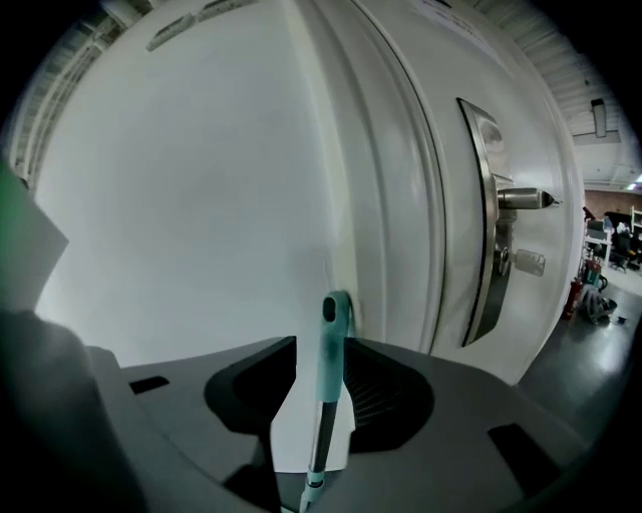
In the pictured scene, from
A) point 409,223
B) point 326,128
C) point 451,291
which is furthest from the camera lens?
point 451,291

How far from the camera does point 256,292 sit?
12.2 cm

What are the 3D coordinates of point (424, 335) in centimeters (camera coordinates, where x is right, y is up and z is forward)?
(12.4, -9.0, 14.9)

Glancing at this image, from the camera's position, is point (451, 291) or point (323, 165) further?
point (451, 291)

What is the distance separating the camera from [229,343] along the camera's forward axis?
131 mm

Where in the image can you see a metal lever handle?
[522, 199]

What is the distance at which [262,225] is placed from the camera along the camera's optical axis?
0.368ft

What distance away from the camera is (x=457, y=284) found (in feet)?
0.430

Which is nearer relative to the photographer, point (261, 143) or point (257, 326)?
point (261, 143)

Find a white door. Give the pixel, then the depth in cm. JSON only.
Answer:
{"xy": [421, 201], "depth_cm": 10.5}

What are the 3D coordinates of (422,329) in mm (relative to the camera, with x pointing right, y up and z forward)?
(116, -80, 145)

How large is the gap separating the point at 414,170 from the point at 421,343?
7.36 inches

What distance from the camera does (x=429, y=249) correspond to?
0.118m

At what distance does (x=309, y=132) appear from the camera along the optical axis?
0.099 m

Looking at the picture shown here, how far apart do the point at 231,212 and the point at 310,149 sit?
8.0cm

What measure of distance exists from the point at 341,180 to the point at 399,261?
0.079m

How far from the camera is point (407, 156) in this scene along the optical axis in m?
0.094

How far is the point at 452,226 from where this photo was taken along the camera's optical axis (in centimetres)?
11.9

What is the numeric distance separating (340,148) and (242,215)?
0.088 meters
